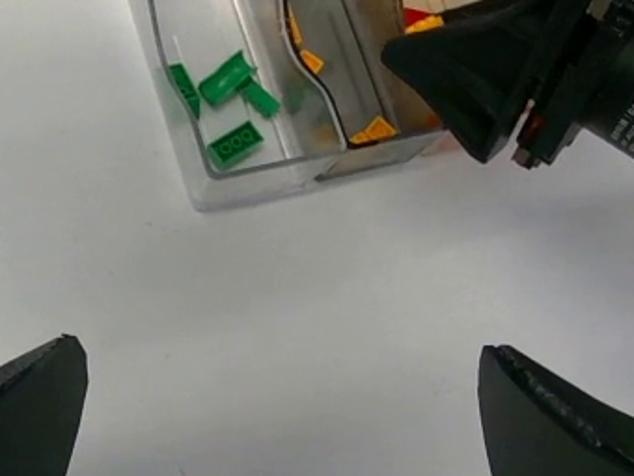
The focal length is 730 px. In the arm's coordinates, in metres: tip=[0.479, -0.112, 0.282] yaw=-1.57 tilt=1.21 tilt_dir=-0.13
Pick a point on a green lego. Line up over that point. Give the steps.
Green lego: at (234, 146)
Where the gripper would land: (143, 444)
Error right in the picture: about 0.039 m
Error up in the picture: about 0.175 m
Picture right, in the arm's axes = (cos(yaw), sin(yaw)) = (cos(-1.57), sin(-1.57)) = (0.001, -1.000)
Picture up, in the arm's axes = (-sin(yaw), cos(yaw)) = (1.000, 0.001)
Move = error right * picture right + error up * picture up = 0.039 * (0.001, -1.000) + 0.175 * (1.000, 0.001) = (0.175, -0.039) m
Target = tip + move = (0.479, -0.112) + (0.175, -0.039) = (0.654, -0.151) m
Distance to move = sqrt(0.175^2 + (-0.039)^2) = 0.179 m
Lined up already (within 0.02 m)? 0.179 >= 0.02, so no
